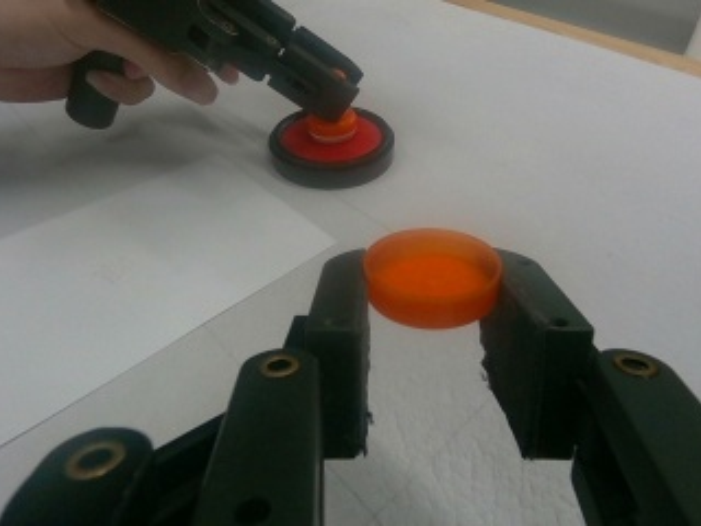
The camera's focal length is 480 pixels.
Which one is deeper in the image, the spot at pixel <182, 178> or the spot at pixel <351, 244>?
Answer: the spot at pixel <182, 178>
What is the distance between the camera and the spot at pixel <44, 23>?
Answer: about 213 mm
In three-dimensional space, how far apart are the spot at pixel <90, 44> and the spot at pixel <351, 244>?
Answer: about 147 mm
